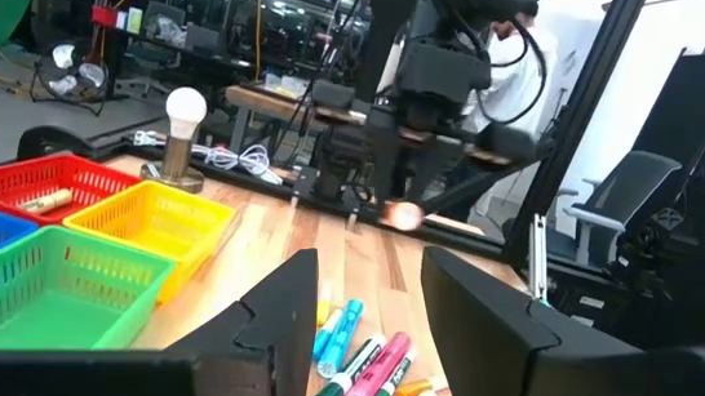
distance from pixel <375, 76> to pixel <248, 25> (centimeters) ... 353.2
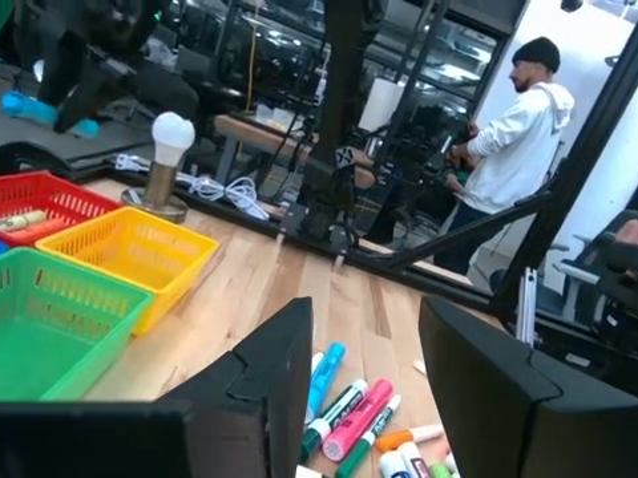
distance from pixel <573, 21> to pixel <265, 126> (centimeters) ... 302.2
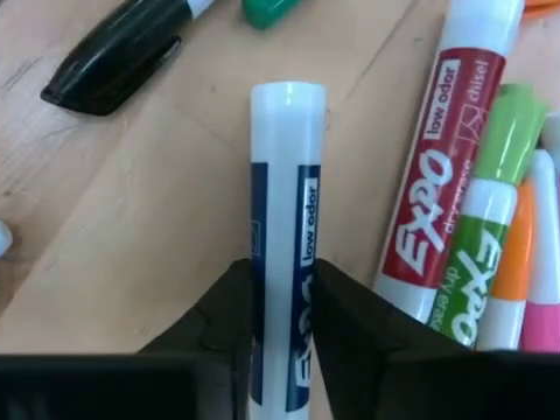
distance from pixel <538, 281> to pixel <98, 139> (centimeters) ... 14.5
